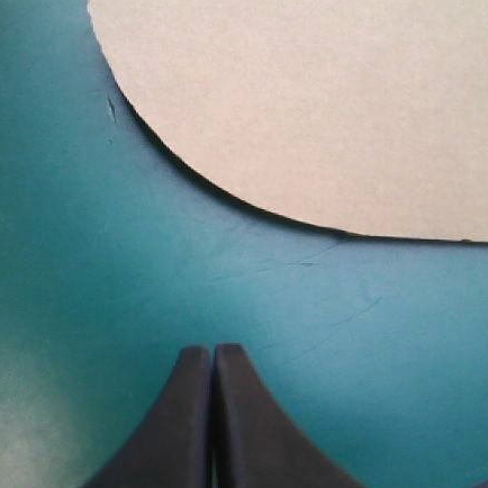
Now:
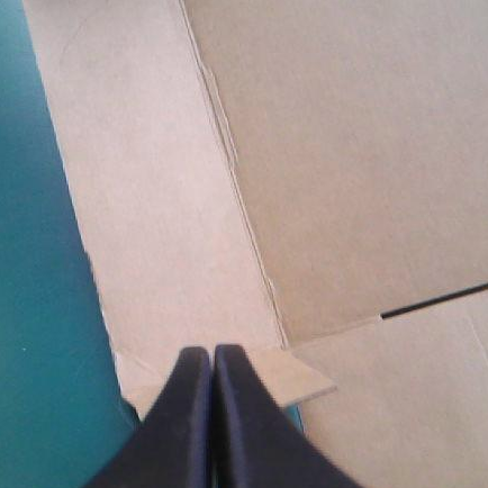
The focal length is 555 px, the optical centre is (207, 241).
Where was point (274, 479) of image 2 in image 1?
on the gripper
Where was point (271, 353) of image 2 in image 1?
[246, 108]
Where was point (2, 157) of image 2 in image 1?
out of view
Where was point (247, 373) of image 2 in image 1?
on the gripper
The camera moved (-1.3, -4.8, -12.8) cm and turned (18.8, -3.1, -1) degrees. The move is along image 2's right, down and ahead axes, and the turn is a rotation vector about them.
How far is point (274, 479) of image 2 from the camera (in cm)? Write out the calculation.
Match in image 1: it moves with the camera, so can't triangulate
Depth ≈ 7.0 cm
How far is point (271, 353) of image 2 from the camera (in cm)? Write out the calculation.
Match in image 1: (246, 108)
Lens distortion: small
With the camera's turn undone = (246, 108) rotated by (-18.8, 3.1, 1) degrees = (276, 293)
Shift in y = 293 - 353 = -60 px
Pixels from centre = 293 - 241 = 52 px
Depth = (focal length · move down - pixels from centre · move ahead) / shift = (555 · (-4.8) - 52 · (-12.8)) / (-60) = (-2664 - (-665.6)) / (-60) = -1998.4 / (-60) = 33.3 cm
